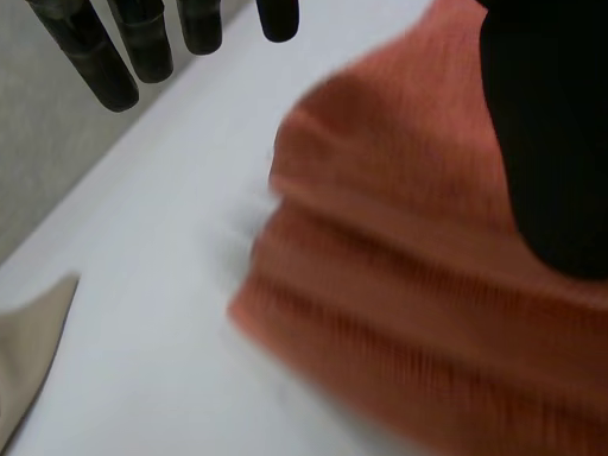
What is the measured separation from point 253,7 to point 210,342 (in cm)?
52.9

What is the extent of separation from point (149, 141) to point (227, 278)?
317mm

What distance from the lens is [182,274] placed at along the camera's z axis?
257 millimetres

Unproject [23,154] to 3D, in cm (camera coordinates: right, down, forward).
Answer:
(-34.4, -9.0, 55.7)

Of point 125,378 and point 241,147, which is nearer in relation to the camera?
point 125,378

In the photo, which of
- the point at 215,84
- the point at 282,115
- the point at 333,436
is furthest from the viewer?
the point at 215,84

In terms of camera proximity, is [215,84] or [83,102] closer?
[215,84]

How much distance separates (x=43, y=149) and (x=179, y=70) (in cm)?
20.4

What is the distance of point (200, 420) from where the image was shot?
0.18 meters

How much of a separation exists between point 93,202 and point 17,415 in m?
0.27

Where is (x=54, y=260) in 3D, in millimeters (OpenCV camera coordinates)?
(-234, 31, 429)

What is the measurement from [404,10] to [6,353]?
0.34 m

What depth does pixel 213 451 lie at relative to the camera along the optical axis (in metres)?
0.17

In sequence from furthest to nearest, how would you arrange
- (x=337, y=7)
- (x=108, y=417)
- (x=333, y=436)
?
(x=337, y=7), (x=108, y=417), (x=333, y=436)

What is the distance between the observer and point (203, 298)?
0.23 meters

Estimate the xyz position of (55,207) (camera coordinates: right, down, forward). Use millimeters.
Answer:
(-321, -27, 591)

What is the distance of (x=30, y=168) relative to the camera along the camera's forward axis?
56.5 cm

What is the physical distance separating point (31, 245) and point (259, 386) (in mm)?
475

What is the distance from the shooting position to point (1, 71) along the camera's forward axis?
524 millimetres

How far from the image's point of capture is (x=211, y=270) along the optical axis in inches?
9.54

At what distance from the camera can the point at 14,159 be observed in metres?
0.55

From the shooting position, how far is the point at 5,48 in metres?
0.52

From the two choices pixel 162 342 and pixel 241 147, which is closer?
pixel 162 342
